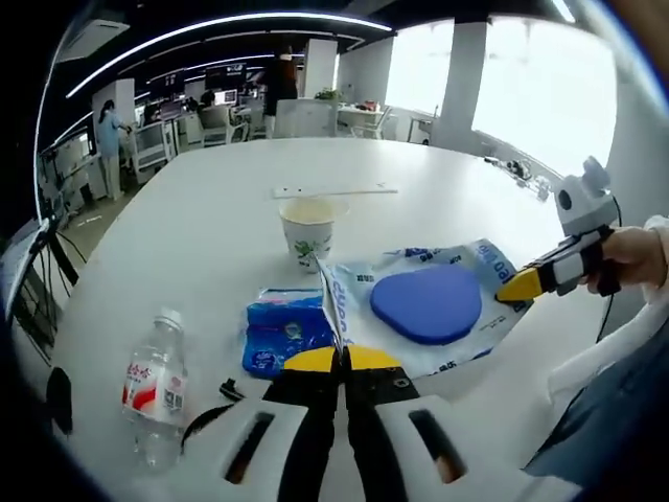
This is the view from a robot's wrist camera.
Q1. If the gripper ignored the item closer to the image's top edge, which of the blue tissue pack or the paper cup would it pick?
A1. the blue tissue pack

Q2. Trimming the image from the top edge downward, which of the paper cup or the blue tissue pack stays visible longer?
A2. the blue tissue pack

